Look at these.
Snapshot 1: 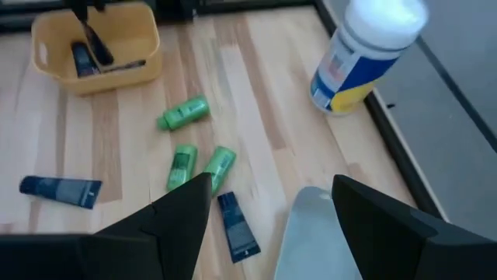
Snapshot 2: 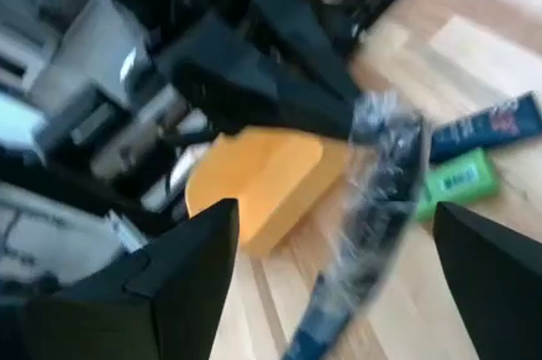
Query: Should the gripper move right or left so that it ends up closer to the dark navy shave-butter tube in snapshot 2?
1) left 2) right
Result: 2
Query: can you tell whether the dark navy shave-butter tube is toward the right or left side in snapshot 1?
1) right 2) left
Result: 2
